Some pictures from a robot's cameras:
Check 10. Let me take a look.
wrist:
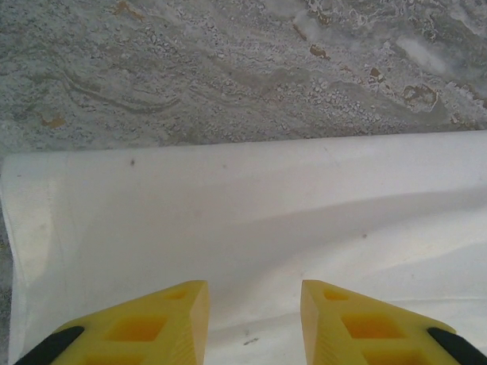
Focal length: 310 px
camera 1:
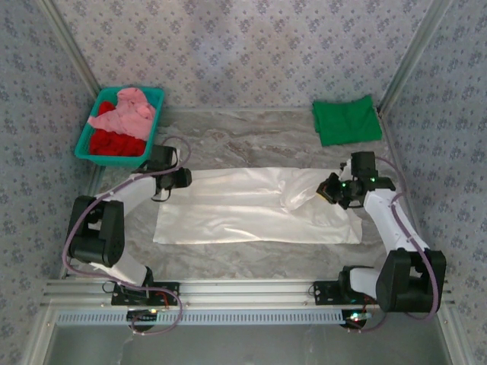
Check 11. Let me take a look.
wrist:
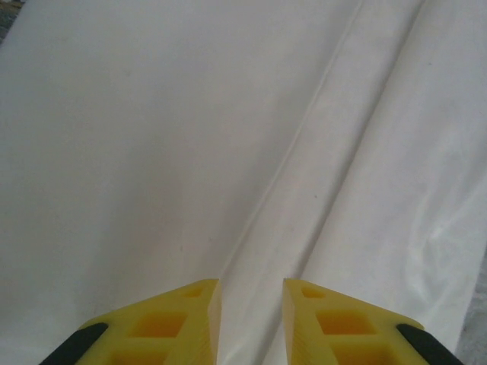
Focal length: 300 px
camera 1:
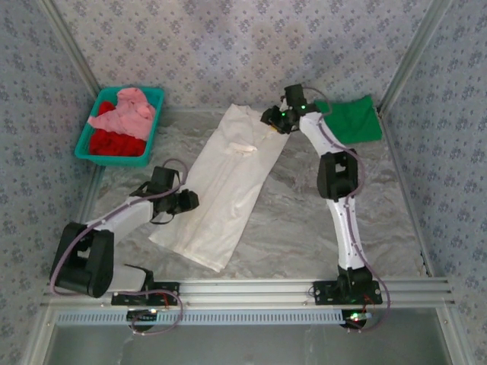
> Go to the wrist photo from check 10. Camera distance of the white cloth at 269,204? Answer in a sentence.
The white cloth at 269,204 sits about 14.1 cm away.
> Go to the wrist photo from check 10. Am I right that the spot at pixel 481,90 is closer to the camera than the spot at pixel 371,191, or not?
No.
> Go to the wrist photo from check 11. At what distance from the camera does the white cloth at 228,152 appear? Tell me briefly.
About 12.8 cm.
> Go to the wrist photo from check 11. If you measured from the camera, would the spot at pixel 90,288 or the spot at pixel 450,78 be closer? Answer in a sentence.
The spot at pixel 90,288 is closer to the camera.
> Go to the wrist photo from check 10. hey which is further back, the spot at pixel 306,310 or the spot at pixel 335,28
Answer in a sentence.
The more distant is the spot at pixel 335,28.
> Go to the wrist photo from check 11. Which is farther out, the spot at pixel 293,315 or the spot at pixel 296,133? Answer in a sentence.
The spot at pixel 296,133, it's more distant.
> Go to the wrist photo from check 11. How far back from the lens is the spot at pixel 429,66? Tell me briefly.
18.1 cm, roughly.
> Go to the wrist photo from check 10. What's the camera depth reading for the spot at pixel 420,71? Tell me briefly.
Around 17.3 cm.
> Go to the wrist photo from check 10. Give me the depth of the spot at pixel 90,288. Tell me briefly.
Around 12.3 cm.
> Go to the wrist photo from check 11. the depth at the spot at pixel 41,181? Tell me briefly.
About 9.9 cm from the camera.
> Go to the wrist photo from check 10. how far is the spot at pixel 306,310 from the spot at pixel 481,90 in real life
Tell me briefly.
Just about 17.9 cm.
